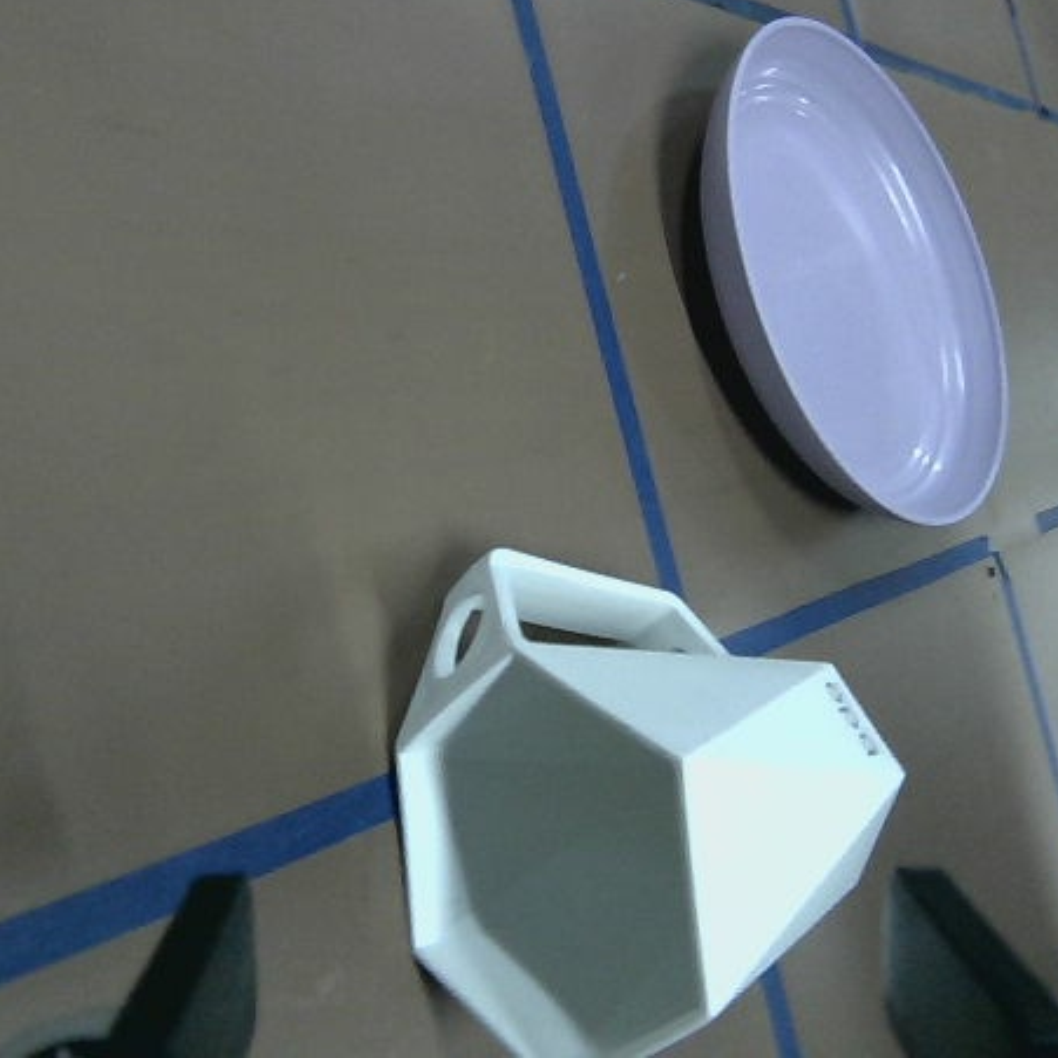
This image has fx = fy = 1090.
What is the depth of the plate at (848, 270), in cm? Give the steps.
Actual size ~ 19.1 cm
Edges: (765, 27), (931, 523)
Apparent size = sqrt((931 - 765)**2 + (523 - 27)**2) = 523 px
Depth = focal length * actual size / apparent size = 1090 * 19.1 / 523 = 39.8 cm
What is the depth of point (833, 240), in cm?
43.6
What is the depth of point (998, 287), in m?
0.57
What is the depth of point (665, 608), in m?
0.29
